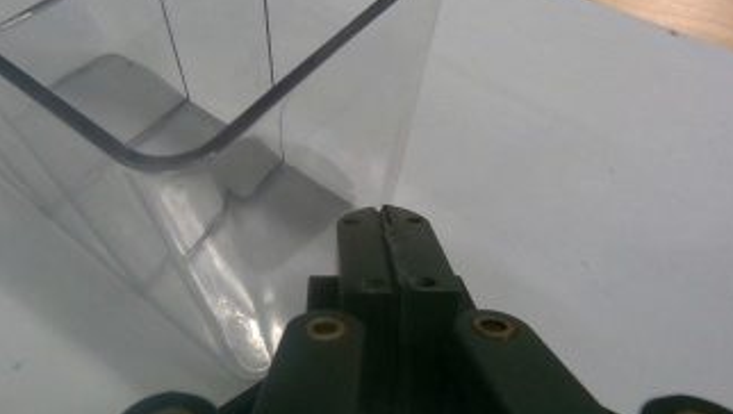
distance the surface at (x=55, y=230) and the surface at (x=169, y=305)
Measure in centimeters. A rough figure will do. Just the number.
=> 6
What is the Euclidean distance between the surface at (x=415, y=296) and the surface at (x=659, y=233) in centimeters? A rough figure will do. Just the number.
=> 11
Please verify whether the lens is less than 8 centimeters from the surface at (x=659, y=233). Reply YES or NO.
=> NO
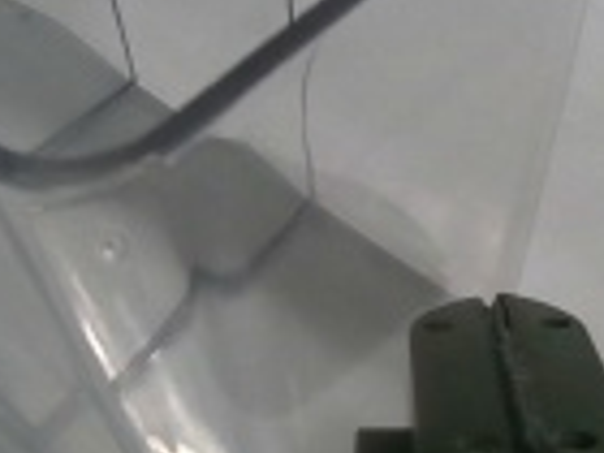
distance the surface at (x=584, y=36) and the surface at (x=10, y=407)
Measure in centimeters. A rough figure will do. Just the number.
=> 12
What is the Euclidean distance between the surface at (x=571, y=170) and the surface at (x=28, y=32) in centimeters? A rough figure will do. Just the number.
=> 11
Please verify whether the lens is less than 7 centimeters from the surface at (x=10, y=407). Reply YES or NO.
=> NO
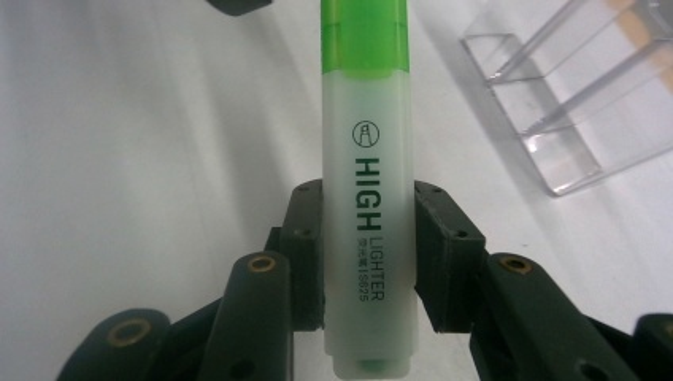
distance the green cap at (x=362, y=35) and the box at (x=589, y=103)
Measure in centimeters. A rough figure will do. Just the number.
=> 16
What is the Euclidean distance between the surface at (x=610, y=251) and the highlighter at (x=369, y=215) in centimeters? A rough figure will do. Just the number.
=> 20
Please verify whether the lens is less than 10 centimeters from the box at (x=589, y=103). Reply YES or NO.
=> NO
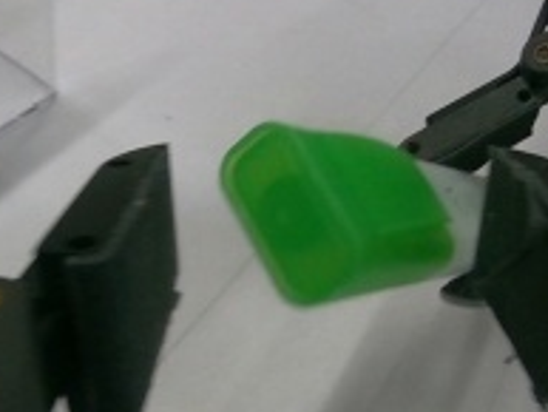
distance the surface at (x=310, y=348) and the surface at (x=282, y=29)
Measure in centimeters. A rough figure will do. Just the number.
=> 17
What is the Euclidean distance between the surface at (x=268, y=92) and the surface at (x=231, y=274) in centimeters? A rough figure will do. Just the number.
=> 10
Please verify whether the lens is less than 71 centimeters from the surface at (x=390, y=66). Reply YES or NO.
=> YES
